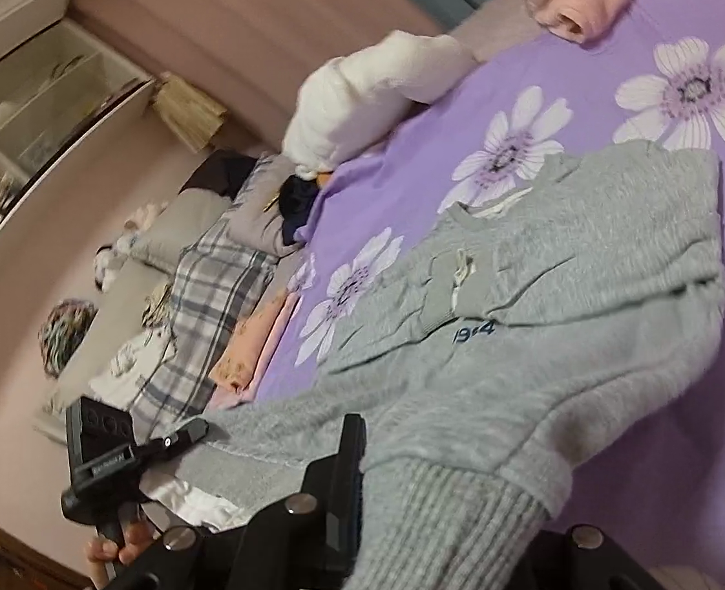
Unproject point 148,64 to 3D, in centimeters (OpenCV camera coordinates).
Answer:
(-112.0, -122.1, 158.9)

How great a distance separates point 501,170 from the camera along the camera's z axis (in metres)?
0.495

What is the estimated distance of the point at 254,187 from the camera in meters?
1.352

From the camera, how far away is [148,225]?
1.547 metres

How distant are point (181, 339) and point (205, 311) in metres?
0.112

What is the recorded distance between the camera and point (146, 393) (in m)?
0.992

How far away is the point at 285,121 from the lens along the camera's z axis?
1794 mm

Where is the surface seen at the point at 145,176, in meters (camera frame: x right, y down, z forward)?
(-1.078, -0.604, 1.704)

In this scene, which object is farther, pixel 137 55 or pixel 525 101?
pixel 137 55

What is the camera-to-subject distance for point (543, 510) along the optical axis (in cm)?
6.3

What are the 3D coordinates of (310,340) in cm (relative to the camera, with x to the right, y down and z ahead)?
(-8.9, 7.7, 67.0)

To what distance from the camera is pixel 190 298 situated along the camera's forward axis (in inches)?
45.12

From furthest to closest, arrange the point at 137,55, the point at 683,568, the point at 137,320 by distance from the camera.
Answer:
the point at 137,55 > the point at 137,320 > the point at 683,568

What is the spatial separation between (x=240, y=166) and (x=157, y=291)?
0.752m

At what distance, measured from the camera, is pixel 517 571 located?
0.057 meters

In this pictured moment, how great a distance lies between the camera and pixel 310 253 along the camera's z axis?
87.9 cm

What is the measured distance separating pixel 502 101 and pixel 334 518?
25.88 inches

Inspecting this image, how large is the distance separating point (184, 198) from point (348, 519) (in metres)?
1.790

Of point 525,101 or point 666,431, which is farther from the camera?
point 525,101

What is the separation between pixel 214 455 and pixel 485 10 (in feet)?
4.473

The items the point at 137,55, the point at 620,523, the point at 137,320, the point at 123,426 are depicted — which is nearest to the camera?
the point at 620,523

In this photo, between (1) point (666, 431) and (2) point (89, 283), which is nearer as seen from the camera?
(1) point (666, 431)

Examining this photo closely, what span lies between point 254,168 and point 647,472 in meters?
1.756
